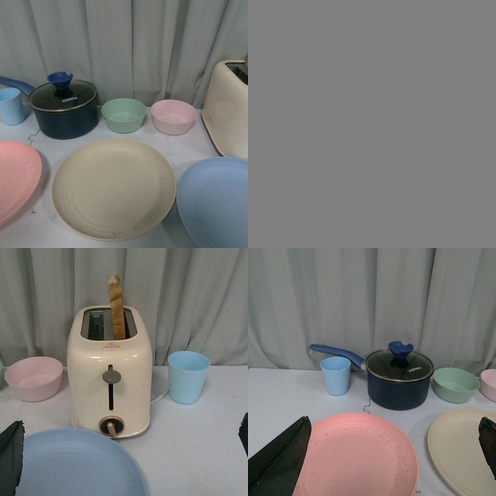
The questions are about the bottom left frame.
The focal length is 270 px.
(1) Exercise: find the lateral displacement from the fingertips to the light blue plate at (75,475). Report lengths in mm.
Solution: About 42 mm left, I think.
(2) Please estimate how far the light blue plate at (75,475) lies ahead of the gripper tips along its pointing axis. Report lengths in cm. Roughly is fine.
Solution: About 17 cm.
